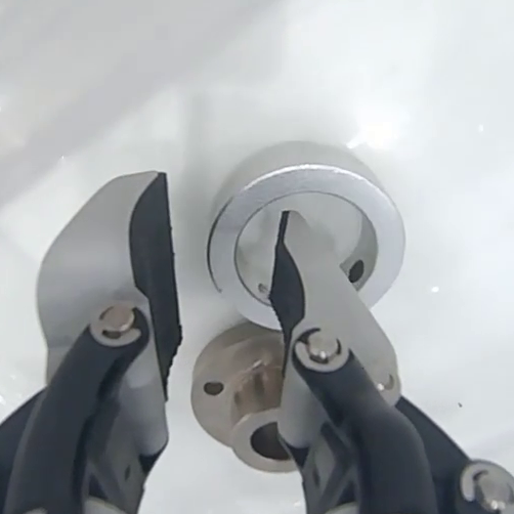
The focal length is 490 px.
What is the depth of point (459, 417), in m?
0.173
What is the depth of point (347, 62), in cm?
11.8
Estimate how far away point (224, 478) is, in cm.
19.1
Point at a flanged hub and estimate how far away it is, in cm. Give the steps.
Pixel: (236, 396)
Edges: (232, 327), (246, 464)
Size in pixels = sqrt((246 - 232)^2 + (464 - 327)^2) = 138 px
True size: about 4.2 cm
Distance from the camera = focal length * true size / size in pixels = 490 * 4.2 / 138 = 14.9 cm
